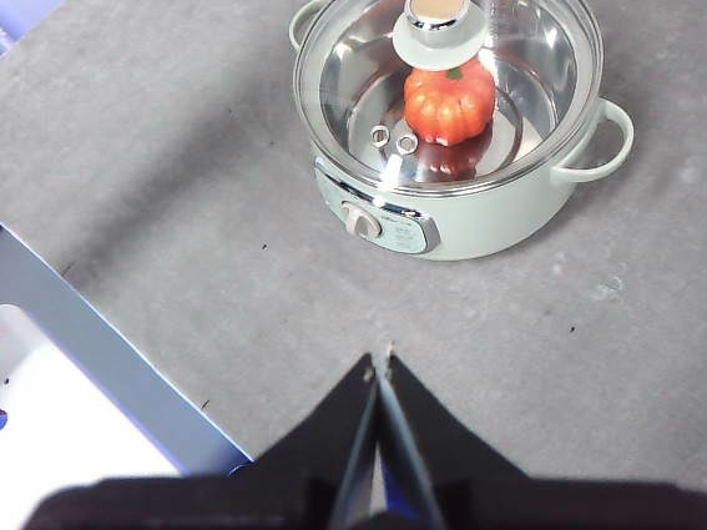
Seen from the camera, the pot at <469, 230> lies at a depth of 0.44 meters.
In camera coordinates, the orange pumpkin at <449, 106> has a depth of 0.46 meters.
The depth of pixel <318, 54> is 0.49 meters.
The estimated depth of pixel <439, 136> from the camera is 0.48 meters.
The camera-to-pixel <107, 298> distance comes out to 0.58 meters.
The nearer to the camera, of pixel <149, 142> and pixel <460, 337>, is pixel <460, 337>.
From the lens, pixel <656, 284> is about 0.48 meters away.
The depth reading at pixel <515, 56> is 0.50 meters.
